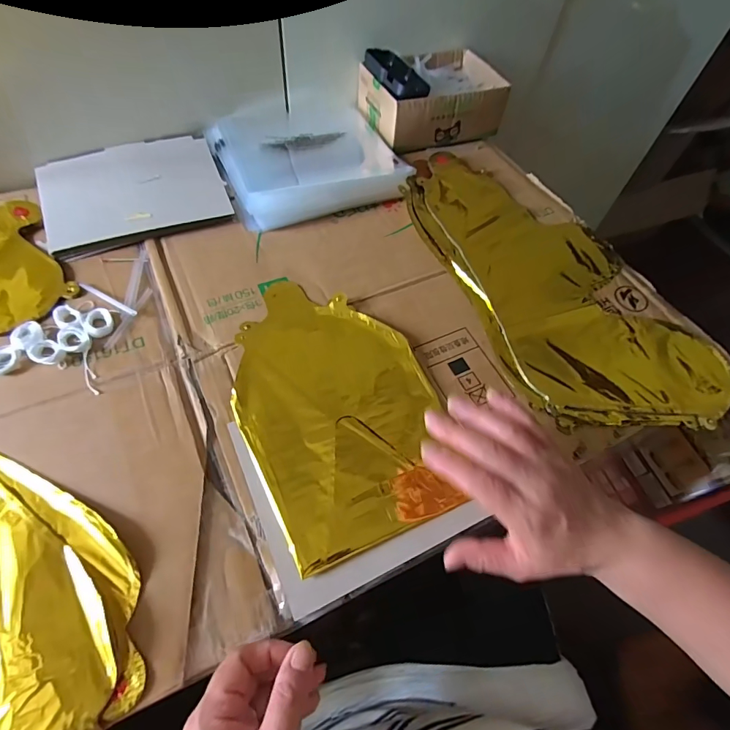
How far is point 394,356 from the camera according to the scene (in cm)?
41.1

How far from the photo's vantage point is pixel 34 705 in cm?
25.9

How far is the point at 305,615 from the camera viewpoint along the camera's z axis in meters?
0.306

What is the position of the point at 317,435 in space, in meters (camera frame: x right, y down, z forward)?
(-0.041, 0.061, 0.365)

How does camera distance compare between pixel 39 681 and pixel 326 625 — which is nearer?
pixel 39 681

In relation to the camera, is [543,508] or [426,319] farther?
[426,319]

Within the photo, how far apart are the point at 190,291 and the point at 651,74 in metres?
1.238

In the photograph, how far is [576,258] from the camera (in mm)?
519

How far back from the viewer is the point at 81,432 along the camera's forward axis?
0.360 m

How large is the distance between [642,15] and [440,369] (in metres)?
1.144

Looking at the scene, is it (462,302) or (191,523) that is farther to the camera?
(462,302)

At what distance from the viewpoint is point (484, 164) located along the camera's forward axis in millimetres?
613

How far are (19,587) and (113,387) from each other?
16.3 centimetres

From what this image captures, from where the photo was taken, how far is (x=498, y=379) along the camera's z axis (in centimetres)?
41.5

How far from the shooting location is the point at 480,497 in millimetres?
283

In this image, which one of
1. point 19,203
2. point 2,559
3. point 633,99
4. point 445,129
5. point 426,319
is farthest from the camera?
point 633,99

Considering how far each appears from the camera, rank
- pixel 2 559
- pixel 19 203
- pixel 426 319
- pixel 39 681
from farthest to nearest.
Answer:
pixel 19 203 > pixel 426 319 > pixel 2 559 > pixel 39 681

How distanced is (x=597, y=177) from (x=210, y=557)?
1.449 metres

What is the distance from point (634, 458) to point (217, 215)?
82.0cm

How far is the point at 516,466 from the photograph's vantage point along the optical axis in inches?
11.28

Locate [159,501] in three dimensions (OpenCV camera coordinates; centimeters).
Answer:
(-16.2, 10.8, 33.3)

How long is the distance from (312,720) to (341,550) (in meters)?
0.187

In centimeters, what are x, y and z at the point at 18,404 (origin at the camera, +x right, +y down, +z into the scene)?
(-30.5, 3.5, 37.1)
